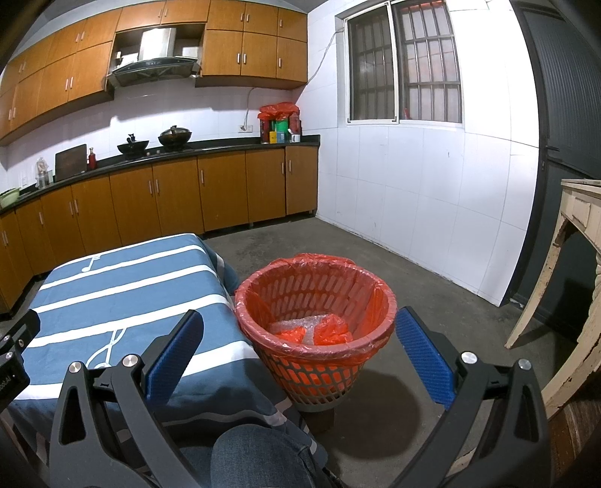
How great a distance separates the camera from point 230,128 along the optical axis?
7.055 ft

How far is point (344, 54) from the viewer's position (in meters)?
1.595

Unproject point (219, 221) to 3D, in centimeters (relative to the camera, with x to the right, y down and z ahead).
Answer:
(-69.6, -19.4, 191.9)

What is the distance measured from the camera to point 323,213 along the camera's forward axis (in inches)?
92.50

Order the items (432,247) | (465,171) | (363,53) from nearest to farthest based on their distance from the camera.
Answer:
(465,171) < (432,247) < (363,53)

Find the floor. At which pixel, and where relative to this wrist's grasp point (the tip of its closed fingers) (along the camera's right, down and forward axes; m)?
(413, 270), offset (0.760, 0.143, 1.294)

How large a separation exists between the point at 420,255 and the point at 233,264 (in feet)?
4.262

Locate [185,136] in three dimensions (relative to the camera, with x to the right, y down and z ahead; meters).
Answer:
(-0.982, -0.919, 1.658)

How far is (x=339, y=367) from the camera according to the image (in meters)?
0.313

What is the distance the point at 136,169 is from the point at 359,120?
1855 mm

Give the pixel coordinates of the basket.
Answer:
(319, 372)

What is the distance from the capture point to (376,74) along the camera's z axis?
156.1 cm

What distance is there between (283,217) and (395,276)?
1.385m

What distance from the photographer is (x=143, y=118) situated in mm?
1619

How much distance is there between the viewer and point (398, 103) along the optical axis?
1.383 meters

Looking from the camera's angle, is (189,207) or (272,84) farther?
(272,84)

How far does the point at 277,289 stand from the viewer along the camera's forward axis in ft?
1.624

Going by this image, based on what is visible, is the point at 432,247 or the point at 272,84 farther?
the point at 272,84

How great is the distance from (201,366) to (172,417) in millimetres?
88
